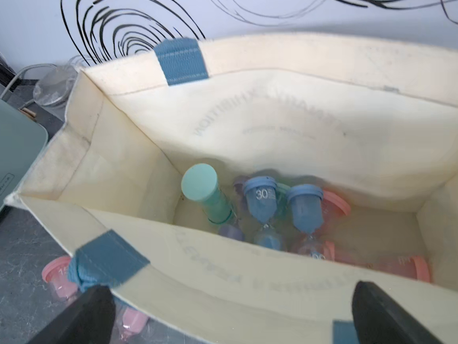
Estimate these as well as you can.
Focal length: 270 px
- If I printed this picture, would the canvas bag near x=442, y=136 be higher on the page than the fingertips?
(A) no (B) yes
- (B) yes
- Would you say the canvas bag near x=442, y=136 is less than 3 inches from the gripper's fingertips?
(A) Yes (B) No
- (B) No
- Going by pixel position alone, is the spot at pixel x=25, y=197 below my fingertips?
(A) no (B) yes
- (A) no
